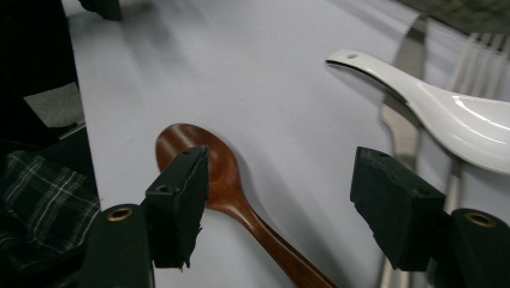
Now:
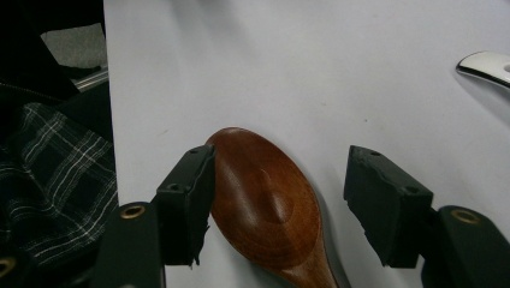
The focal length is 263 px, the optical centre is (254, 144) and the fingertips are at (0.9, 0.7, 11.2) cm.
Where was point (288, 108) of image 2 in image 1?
[218, 107]
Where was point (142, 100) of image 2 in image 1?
[111, 123]
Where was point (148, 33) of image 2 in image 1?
[114, 72]
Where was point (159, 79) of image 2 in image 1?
[124, 105]
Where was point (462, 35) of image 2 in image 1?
[328, 40]
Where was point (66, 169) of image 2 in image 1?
[45, 204]
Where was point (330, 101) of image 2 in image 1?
[247, 98]
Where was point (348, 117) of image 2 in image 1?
[260, 106]
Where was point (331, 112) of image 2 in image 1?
[248, 105]
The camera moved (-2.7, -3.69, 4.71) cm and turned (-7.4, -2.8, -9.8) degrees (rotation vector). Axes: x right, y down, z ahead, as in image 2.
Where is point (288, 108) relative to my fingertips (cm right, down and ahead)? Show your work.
In image 1: (218, 107)
Lens distortion: small
Without the rotation = (218, 107) rotated by (7.4, 2.8, 9.8) degrees = (240, 67)
Parallax in x = 240 - 288 = -48 px
Pixels from centre = 240 - 254 = -14 px
Depth = (focal length * move right - pixels from centre * move ahead) / parallax = (263 * (-2.7) - (-14) * 4.71) / (-48) = (-710.1 - (-65.94)) / (-48) = -644.16 / (-48) = 13.4 cm
Right of the camera = (x - centre x) * depth / focal length = (288 - 254) * 13.4 / 263 = 1.7 cm
Down from the camera = (y - centre y) * depth / focal length = (108 - 144) * 13.4 / 263 = -1.8 cm
Offset = (right, down, depth) - fingertips = (1.7, -1.8, 13.4) - (0.9, 0.7, 11.2) = (0.8, -2.5, 2.2) cm
Between the fingers? no
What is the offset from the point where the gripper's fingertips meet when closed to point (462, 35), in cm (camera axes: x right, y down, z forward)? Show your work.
In image 1: (328, 40)
Lens distortion: small
Without the rotation = (328, 40) rotated by (7.4, 2.8, 9.8) degrees = (368, 13)
Parallax in x = 368 - 462 = -94 px
Pixels from centre = 368 - 254 = 114 px
Depth = (focal length * move right - pixels from centre * move ahead) / parallax = (263 * (-2.7) - 114 * 4.71) / (-94) = (-710.1 - 536.94) / (-94) = -1247.04 / (-94) = 13.3 cm
Right of the camera = (x - centre x) * depth / focal length = (462 - 254) * 13.3 / 263 = 10.5 cm
Down from the camera = (y - centre y) * depth / focal length = (35 - 144) * 13.3 / 263 = -5.5 cm
Offset = (right, down, depth) - fingertips = (10.5, -5.5, 13.3) - (0.9, 0.7, 11.2) = (9.6, -6.2, 2.1) cm
Between the fingers? no
